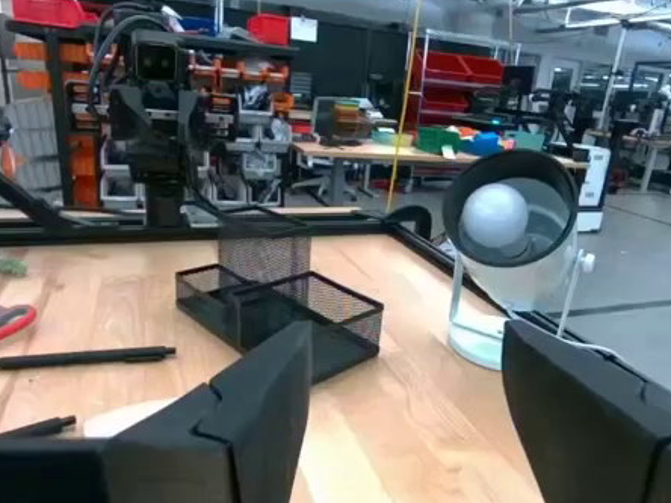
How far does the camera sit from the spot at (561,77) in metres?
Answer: Around 4.89 metres
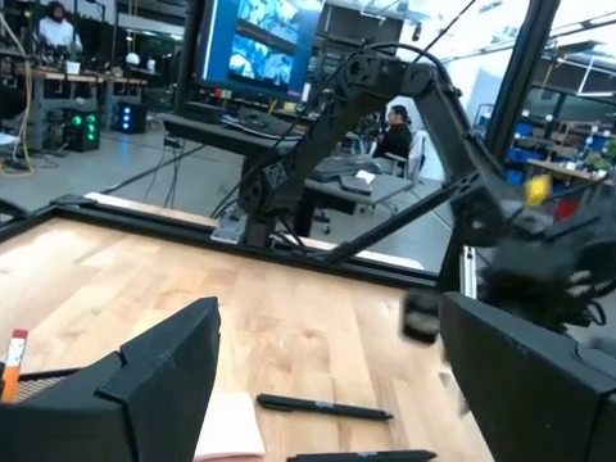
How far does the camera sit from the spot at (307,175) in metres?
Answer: Around 0.69 metres
